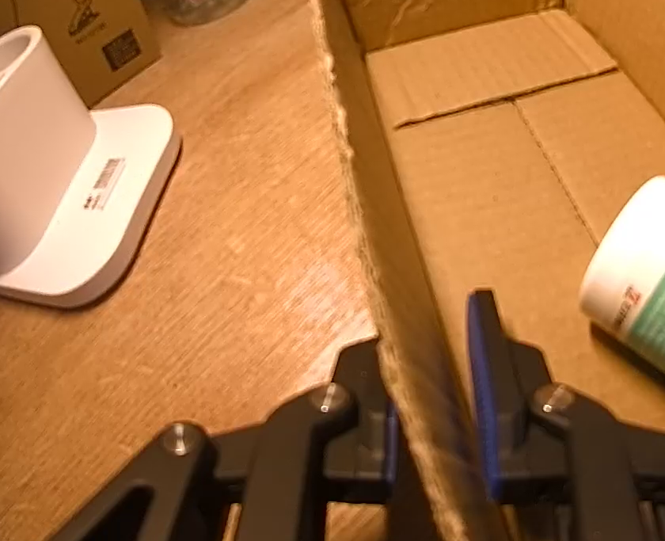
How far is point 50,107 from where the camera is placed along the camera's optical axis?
0.573 ft

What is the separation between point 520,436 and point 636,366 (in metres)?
0.064

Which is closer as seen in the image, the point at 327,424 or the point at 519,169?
the point at 327,424

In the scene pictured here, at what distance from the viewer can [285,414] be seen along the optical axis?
8.2 centimetres

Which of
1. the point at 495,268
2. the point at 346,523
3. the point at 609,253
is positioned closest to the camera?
the point at 609,253

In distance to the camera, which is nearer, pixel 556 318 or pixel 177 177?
pixel 556 318

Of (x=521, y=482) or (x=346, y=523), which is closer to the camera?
(x=521, y=482)

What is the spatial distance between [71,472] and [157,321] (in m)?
0.064

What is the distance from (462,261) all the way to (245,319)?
0.231 ft

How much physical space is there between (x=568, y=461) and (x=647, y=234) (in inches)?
2.13

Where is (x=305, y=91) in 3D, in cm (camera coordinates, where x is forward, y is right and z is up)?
(20.9, -1.4, 8.0)

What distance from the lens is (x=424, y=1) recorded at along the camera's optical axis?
0.188m

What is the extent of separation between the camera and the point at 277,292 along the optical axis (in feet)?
0.513

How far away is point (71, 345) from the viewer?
163 millimetres

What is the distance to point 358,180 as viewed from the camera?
3.58 inches

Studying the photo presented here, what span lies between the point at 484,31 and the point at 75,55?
218 millimetres

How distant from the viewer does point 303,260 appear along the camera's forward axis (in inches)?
6.34

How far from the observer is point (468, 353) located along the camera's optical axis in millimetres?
118

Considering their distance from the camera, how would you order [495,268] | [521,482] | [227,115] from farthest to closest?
[227,115]
[495,268]
[521,482]

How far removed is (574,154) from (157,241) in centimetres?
15.8

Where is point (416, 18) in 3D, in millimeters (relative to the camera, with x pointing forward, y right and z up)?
(194, 35, 112)

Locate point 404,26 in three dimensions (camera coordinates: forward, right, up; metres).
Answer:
(0.196, 0.029, 0.109)

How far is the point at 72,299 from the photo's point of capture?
164 millimetres
